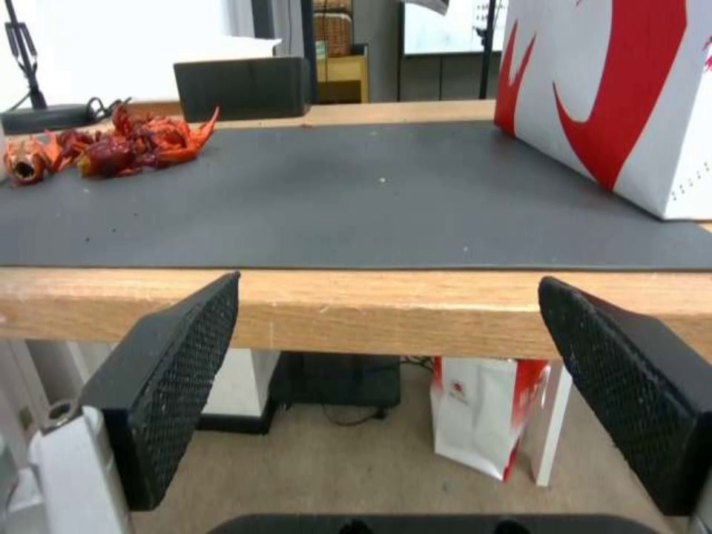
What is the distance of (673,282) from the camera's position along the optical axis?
0.568 feet

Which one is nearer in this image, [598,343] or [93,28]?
[598,343]

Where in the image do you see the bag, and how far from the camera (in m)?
(631, 96), 0.239 m

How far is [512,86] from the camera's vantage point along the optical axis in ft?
1.343

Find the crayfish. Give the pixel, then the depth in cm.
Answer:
[111, 148], 36.4 cm

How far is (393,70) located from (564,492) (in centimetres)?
226.1

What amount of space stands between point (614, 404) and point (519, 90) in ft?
1.218

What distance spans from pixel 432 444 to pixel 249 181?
3.074 ft

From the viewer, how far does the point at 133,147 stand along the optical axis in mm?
374

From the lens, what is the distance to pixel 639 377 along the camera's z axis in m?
0.077

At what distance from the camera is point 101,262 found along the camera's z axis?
0.214 meters

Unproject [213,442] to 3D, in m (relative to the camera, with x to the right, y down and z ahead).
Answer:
(-0.445, 0.399, 1.112)

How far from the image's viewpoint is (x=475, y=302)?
0.169m

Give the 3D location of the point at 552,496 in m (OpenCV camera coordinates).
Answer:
(0.523, 0.453, 0.956)

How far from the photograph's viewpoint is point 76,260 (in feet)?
0.719

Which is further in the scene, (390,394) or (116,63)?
(390,394)

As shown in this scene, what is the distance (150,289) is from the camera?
19.3cm

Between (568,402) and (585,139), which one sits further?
(568,402)

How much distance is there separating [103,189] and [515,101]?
1.429 feet
